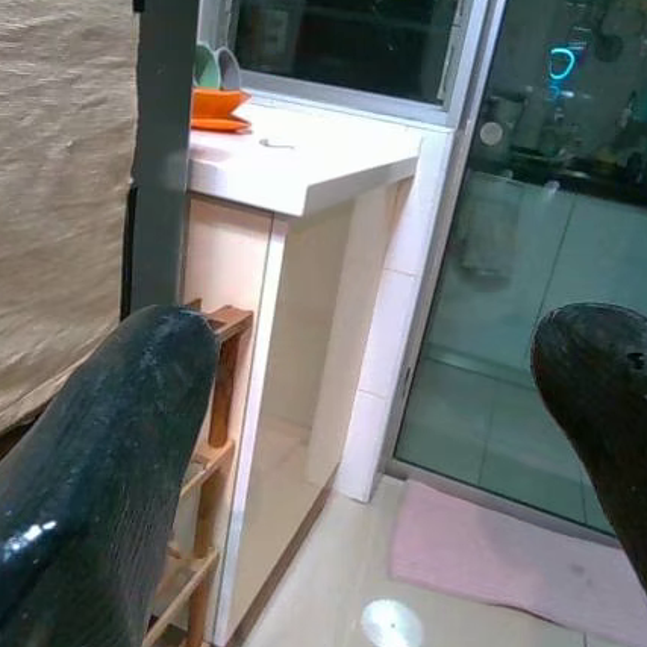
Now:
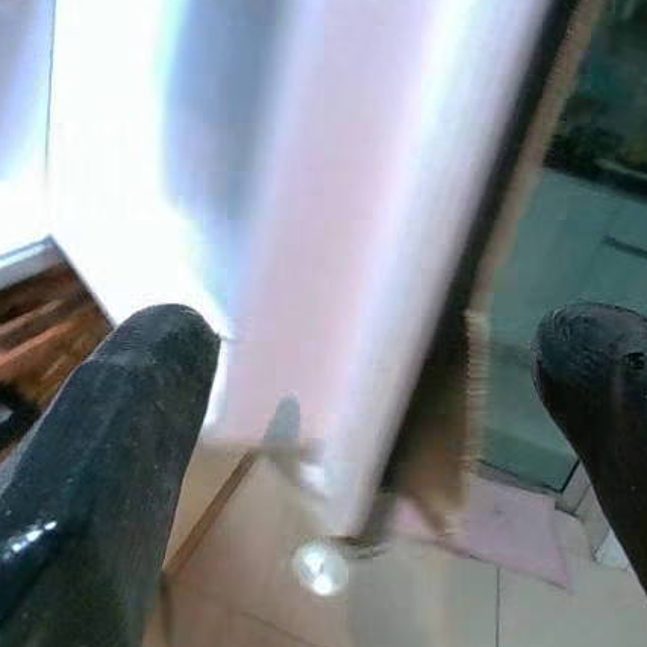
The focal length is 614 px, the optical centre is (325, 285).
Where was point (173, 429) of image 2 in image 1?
on the gripper
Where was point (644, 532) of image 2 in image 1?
on the gripper
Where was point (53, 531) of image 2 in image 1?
on the gripper
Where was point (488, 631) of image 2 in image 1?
out of view
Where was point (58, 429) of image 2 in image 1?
on the gripper
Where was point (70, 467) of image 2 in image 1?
on the gripper
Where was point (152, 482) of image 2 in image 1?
on the gripper
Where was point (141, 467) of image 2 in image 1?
on the gripper
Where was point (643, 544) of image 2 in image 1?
on the gripper
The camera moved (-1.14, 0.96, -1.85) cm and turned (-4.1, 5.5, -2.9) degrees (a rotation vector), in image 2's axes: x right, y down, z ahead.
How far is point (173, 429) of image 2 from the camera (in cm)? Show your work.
Same point in image 1: it moves with the camera, so can't triangulate
Depth by eye ≈ 7.6 cm
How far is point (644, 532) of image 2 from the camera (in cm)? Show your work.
Same point in image 1: it moves with the camera, so can't triangulate
Depth by eye ≈ 7.5 cm
